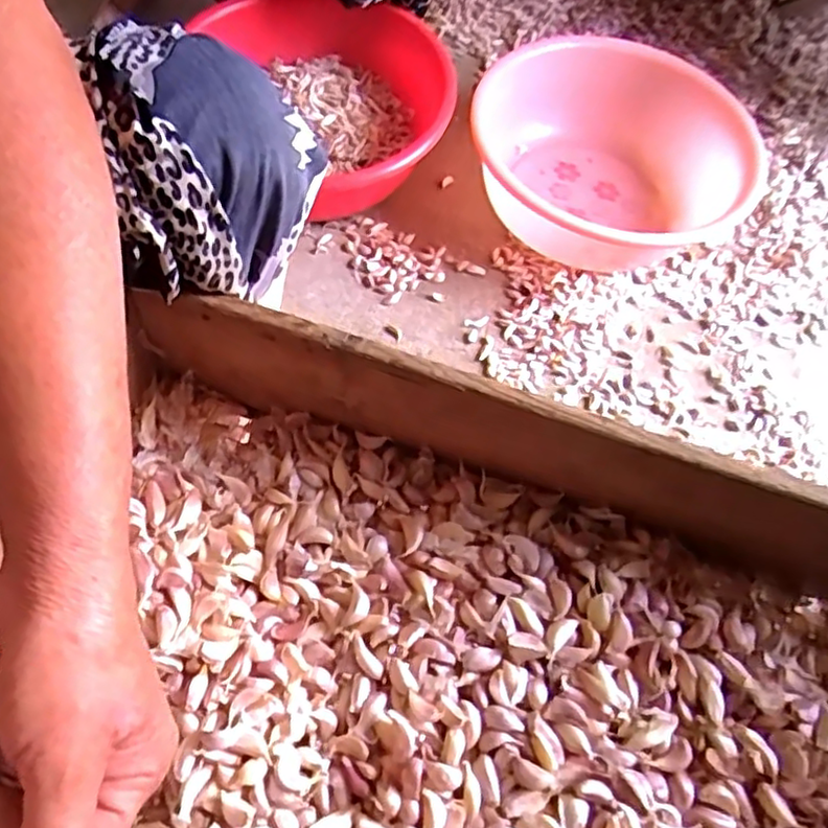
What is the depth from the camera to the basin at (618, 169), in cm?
89.2
